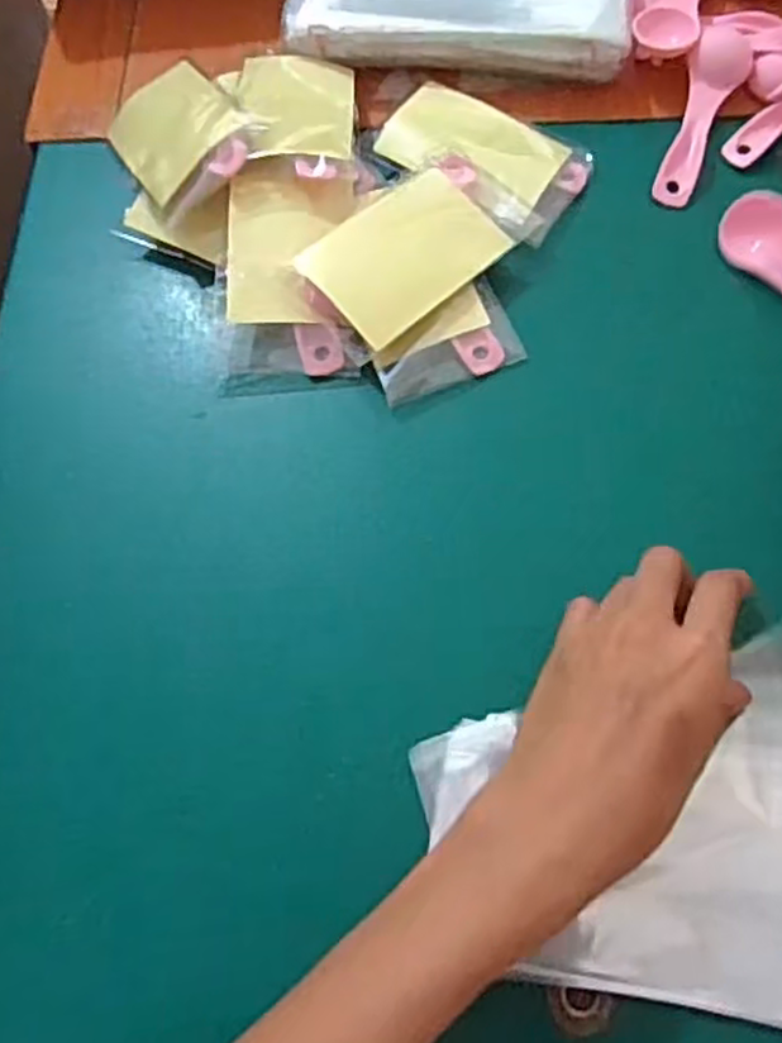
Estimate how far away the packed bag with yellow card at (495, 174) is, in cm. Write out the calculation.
Edge pixels: (398, 107), (567, 209)
Physical span: about 10.6 cm
Span in the image = sqrt((567 - 398)^2 + (209 - 107)^2) = 197 px
Focal length: about 880 px
Distance = focal length * physical span / span in the image = 880 * 10.6 / 197 = 47.4 cm
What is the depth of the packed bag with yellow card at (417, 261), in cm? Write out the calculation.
Edge pixels: (332, 308), (474, 199)
Physical span: about 8.8 cm
Span in the image = sqrt((474 - 332)^2 + (308 - 199)^2) = 179 px
Distance = focal length * physical span / span in the image = 880 * 8.8 / 179 = 43.3 cm
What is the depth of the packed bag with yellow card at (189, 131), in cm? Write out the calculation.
Edge pixels: (127, 171), (234, 95)
Physical span: about 6.7 cm
Span in the image = sqrt((234 - 127)^2 + (171 - 95)^2) = 131 px
Distance = focal length * physical span / span in the image = 880 * 6.7 / 131 = 45.0 cm
